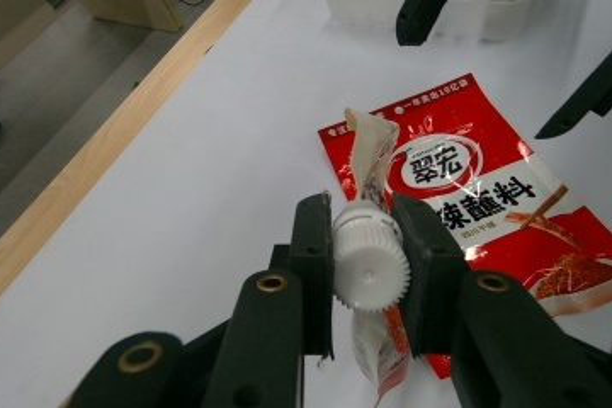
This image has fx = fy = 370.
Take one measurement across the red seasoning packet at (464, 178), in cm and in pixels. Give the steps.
Actual span ≈ 21.9 cm
Edge pixels: (397, 103), (583, 310)
Apparent span = √((583 - 397)² + (310 - 103)²) = 278 px
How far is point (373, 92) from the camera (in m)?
0.377
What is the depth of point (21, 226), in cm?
40.8
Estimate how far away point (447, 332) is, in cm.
8.0
